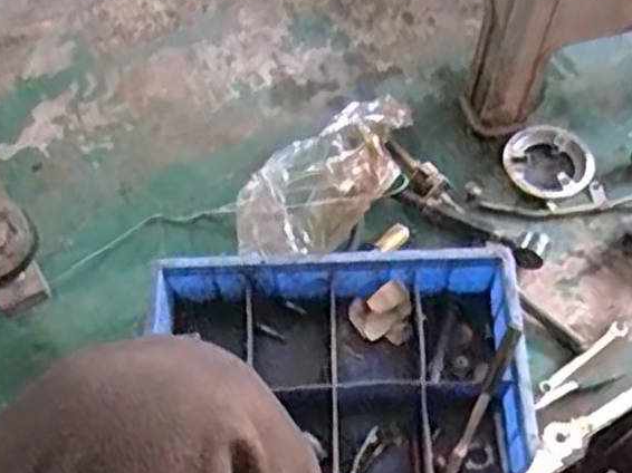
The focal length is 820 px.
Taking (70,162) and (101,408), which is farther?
(70,162)

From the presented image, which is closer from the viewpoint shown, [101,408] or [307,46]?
[101,408]

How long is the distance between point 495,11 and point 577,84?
0.709 ft

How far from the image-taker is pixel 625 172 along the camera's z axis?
1.185m

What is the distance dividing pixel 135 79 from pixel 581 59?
70.2 cm

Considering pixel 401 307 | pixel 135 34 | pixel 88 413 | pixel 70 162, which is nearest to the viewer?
pixel 88 413

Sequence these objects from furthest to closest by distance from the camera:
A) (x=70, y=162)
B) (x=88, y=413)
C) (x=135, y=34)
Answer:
1. (x=135, y=34)
2. (x=70, y=162)
3. (x=88, y=413)

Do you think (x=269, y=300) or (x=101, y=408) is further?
(x=269, y=300)

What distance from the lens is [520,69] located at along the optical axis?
112.2cm

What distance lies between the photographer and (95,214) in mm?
1200

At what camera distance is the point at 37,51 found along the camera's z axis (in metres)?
1.313

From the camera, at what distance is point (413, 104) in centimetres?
124.8

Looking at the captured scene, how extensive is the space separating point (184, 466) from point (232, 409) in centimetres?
3.3

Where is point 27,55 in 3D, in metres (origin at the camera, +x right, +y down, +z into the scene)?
(-0.456, -0.286, 1.312)

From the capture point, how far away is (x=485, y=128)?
1.224 meters

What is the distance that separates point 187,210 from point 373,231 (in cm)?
26.3

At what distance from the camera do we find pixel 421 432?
95.0cm

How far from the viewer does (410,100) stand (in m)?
1.252

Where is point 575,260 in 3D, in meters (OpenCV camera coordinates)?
(0.349, 0.032, 1.098)

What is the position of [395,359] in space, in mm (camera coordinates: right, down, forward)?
(101, 157, 1038)

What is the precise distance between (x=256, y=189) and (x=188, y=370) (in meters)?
0.795

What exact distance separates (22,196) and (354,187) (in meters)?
0.493

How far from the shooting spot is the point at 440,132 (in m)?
1.209
